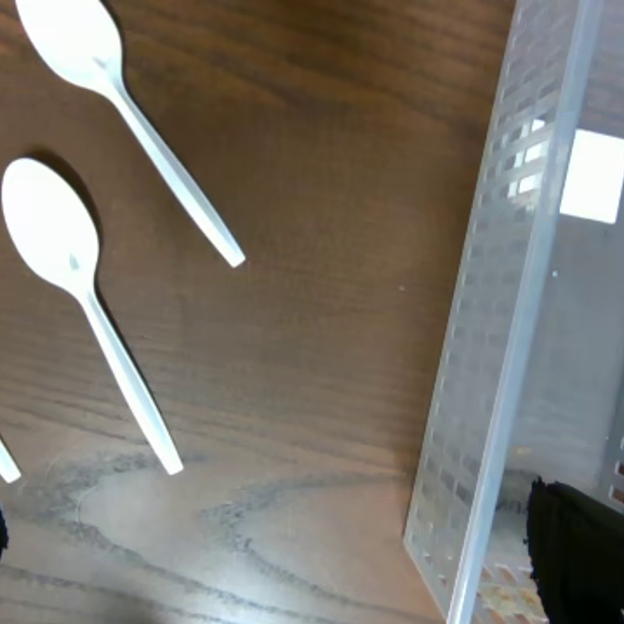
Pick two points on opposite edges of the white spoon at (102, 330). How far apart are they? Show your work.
Physical size: about 17.1 cm
Opposite edges: (17, 160), (174, 474)
Size in pixels = sqrt((174 - 17)^2 + (474 - 160)^2) = 351 px
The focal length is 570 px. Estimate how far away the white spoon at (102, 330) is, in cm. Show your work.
Distance from the camera = focal length * physical size / size in pixels = 570 * 17.1 / 351 = 27.8 cm
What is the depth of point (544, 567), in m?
0.09
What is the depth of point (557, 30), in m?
0.23
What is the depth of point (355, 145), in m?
0.29
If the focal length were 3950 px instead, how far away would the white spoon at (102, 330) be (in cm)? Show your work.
Distance from the camera = focal length * physical size / size in pixels = 3950 * 17.1 / 351 = 192.4 cm
